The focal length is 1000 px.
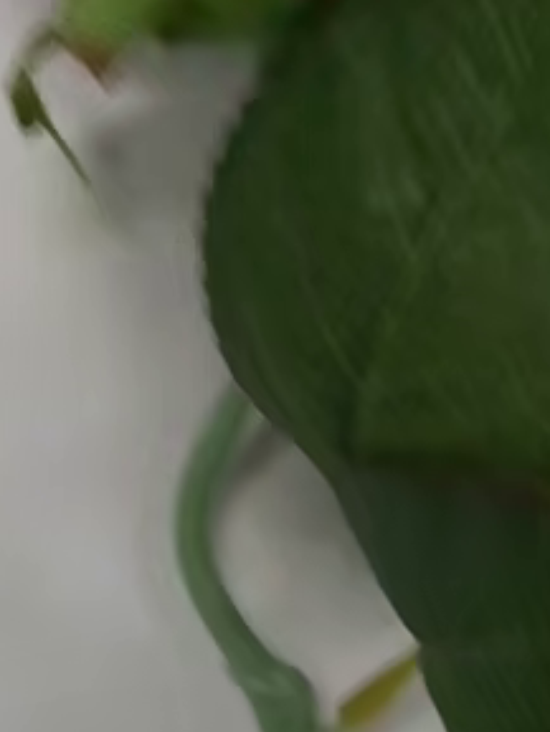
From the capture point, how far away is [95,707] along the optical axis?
0.12 m

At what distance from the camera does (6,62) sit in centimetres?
13.3

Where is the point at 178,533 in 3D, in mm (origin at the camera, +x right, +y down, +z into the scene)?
(-12, 21, 124)

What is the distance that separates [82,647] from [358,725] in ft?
0.12

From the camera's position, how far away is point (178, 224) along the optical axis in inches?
5.16

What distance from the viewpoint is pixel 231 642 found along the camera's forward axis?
0.12 m

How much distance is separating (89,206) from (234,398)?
3.1 cm

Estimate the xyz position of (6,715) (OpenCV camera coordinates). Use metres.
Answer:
(-0.033, 0.042, 0.117)

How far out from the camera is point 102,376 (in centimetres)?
12.6

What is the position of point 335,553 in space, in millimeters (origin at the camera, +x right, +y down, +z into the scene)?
(8, 24, 126)

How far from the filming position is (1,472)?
0.12 metres

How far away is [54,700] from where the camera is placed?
0.12 metres

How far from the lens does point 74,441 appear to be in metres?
0.12

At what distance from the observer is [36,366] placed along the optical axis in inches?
4.94
